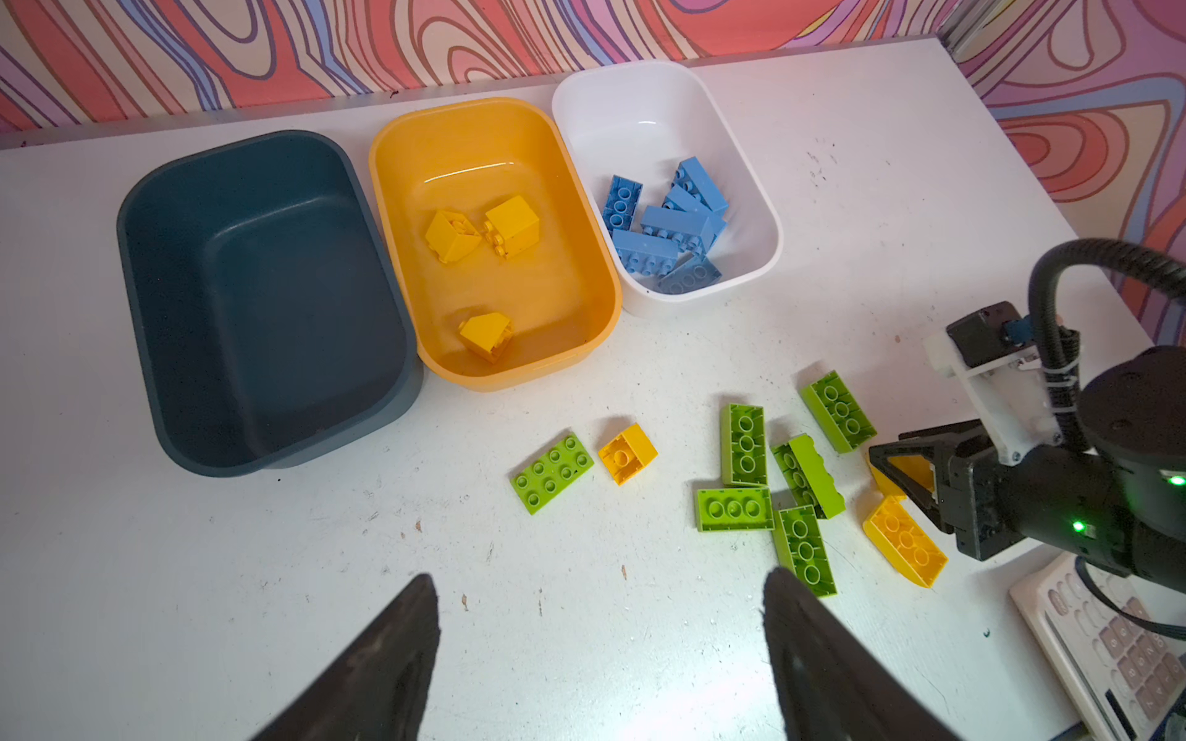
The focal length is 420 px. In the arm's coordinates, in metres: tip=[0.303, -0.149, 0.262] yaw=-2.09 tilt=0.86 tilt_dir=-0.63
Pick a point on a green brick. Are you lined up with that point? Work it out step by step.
Green brick: at (834, 407)
Going straight down, the gripper lands at: (550, 562)
Offset right in the image ≈ 0.252 m
Offset up in the image ≈ 0.116 m
Image right, in the arm's axes = (cos(yaw), sin(yaw)) = (cos(-2.09), sin(-2.09)) = (-0.496, -0.868)
Image up, in the arm's axes = (-sin(yaw), cos(yaw)) = (0.868, -0.496)
Move = offset right × image right + offset up × image up = 0.252 × (-0.496, -0.868) + 0.116 × (0.868, -0.496) = (-0.024, -0.276) m
New position = tip + move = (0.303, -0.149) + (-0.024, -0.276) = (0.279, -0.425) m
Length of the move = √((-0.024)² + (-0.276)²) = 0.277 m
Lined up (within 0.02 m)? 0.277 ≥ 0.02, so no
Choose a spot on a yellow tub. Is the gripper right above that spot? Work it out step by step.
Yellow tub: at (463, 155)
Going straight down, the gripper lands at: (550, 562)
Offset right in the image ≈ -0.097 m
Offset up in the image ≈ 0.345 m
Image right, in the arm's axes = (cos(yaw), sin(yaw)) = (cos(-2.09), sin(-2.09)) = (-0.496, -0.868)
Image up, in the arm's axes = (-sin(yaw), cos(yaw)) = (0.868, -0.496)
Move = offset right × image right + offset up × image up = -0.097 × (-0.496, -0.868) + 0.345 × (0.868, -0.496) = (0.348, -0.087) m
New position = tip + move = (0.303, -0.149) + (0.348, -0.087) = (0.651, -0.236) m
Length of the move = √(0.348² + (-0.087)²) = 0.359 m
Lined up (within 0.02 m)? 0.359 ≥ 0.02, so no
